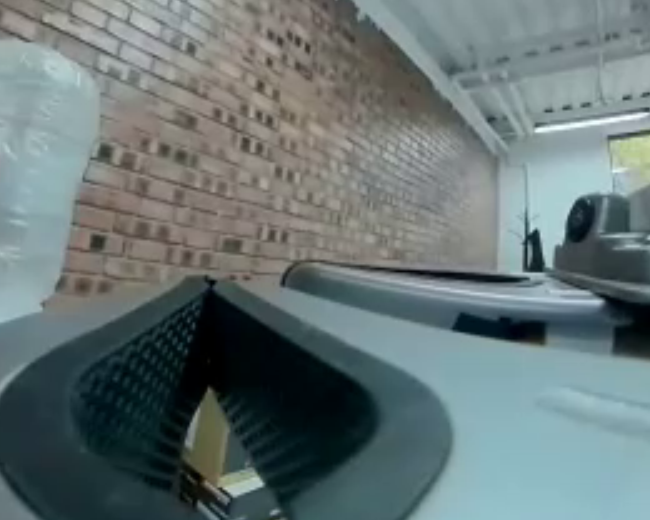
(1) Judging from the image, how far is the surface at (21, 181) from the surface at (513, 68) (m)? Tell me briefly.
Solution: distance from the surface at (21, 181) to the surface at (513, 68) is roughly 3.404 m
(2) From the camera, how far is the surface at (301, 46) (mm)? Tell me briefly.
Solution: Measured from the camera, the surface at (301, 46) is 1426 mm away.
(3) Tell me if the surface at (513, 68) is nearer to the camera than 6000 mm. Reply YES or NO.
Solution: YES
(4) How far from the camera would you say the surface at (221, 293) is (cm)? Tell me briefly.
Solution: The surface at (221, 293) sits 10.6 cm from the camera.
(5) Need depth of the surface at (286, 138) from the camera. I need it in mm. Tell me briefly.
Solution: The surface at (286, 138) lies at roughly 1408 mm from the camera.
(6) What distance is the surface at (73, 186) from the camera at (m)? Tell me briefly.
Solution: The camera sees the surface at (73, 186) at a depth of 0.512 m.
